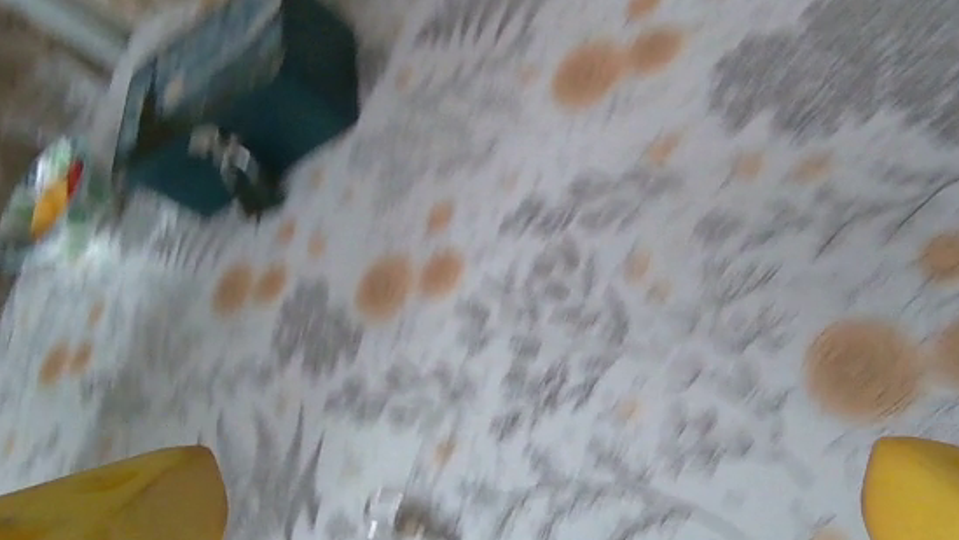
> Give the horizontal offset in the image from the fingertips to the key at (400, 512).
6.7 centimetres to the left
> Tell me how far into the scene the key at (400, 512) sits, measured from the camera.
approximately 33.3 centimetres
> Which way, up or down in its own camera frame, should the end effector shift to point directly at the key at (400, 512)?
down
